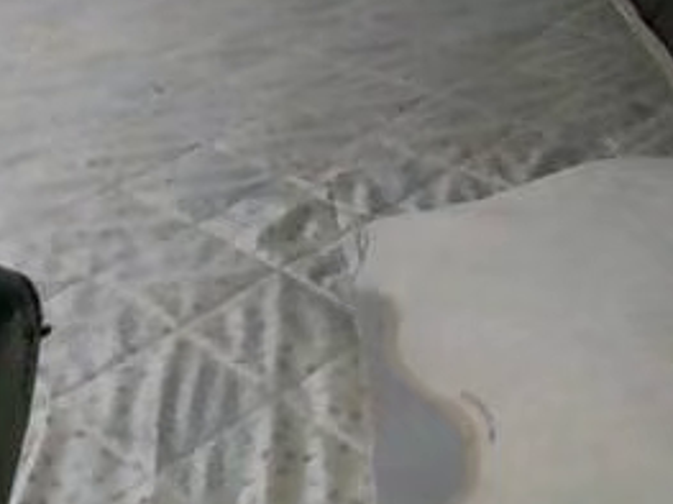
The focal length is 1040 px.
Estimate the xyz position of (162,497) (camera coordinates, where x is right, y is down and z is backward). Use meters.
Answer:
(-0.094, 0.133, -0.566)

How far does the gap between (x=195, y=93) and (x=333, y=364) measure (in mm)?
402

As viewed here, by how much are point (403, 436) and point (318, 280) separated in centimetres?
26.8

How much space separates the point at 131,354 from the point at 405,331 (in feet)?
0.729

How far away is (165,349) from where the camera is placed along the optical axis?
668 mm

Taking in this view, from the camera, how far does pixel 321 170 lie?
2.751 feet

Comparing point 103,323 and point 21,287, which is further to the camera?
point 103,323

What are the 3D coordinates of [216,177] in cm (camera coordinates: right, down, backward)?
(-9.7, -5.9, -83.6)

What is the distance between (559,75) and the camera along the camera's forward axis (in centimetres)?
94.7

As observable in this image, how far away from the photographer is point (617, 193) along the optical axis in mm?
531

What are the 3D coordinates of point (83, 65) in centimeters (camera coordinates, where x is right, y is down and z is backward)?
(-25.1, -18.5, -102.4)

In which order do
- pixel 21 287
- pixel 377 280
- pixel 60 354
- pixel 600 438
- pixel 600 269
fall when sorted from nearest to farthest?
pixel 21 287 < pixel 600 438 < pixel 600 269 < pixel 377 280 < pixel 60 354

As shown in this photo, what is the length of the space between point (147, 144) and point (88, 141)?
0.053 metres

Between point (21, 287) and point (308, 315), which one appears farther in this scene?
point (308, 315)

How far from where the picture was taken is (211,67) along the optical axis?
100.6 cm

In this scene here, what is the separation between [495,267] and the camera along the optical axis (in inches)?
19.89

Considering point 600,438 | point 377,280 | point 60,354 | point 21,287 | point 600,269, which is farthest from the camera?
point 60,354

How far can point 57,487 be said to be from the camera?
575mm

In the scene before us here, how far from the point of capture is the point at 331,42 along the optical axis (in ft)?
3.390

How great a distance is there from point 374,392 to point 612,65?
0.558m

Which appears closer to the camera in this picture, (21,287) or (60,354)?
(21,287)

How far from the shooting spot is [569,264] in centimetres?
47.7

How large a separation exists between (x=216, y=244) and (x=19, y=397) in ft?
2.190
